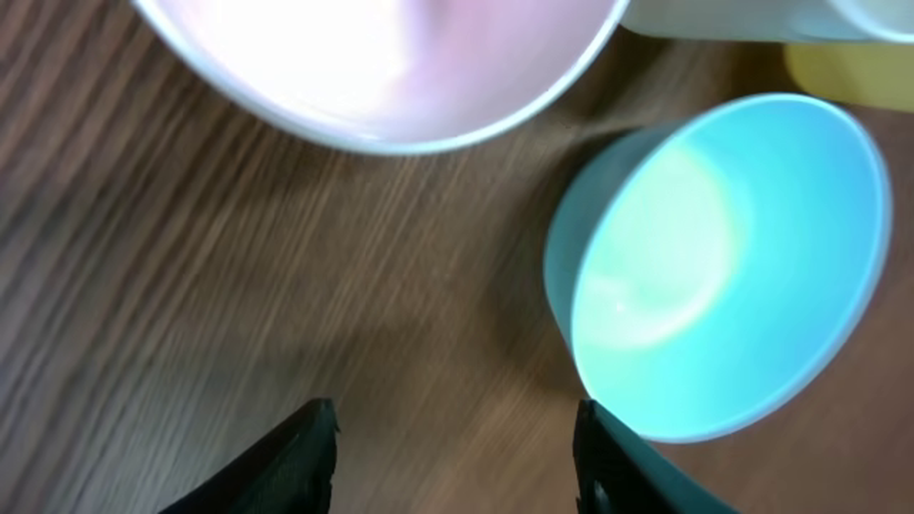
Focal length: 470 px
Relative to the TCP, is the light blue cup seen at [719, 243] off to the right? yes
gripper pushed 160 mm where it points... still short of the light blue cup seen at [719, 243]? no
